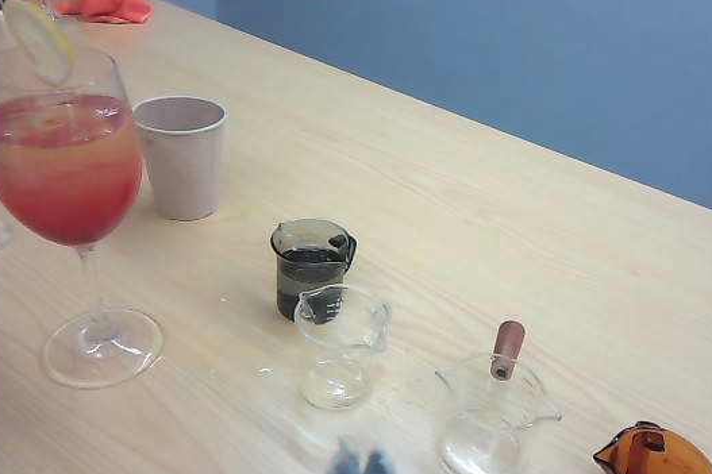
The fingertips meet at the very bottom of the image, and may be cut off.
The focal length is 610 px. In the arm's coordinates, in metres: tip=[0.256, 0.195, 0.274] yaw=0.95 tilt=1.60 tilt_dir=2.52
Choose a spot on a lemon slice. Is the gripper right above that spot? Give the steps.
Lemon slice: at (30, 24)
Going straight down, the gripper lands: below the picture
Error right in the picture ≈ -0.203 m
Error up in the picture ≈ 0.269 m
Picture right, in the arm's axes = (cos(yaw), sin(yaw)) = (cos(0.95), sin(0.95)) = (0.582, 0.813)
Picture up, in the arm's axes = (-sin(yaw), cos(yaw)) = (-0.813, 0.582)
Move = error right · picture right + error up · picture up = -0.203 · (0.582, 0.813) + 0.269 · (-0.813, 0.582) = (-0.337, -0.008) m
Goal = tip + move = (0.256, 0.195) + (-0.337, -0.008) = (-0.081, 0.187) m
Length of the move = √((-0.337)² + (-0.008)²) = 0.337 m
Lined up (within 0.02 m)? 0.337 ≥ 0.02, so no
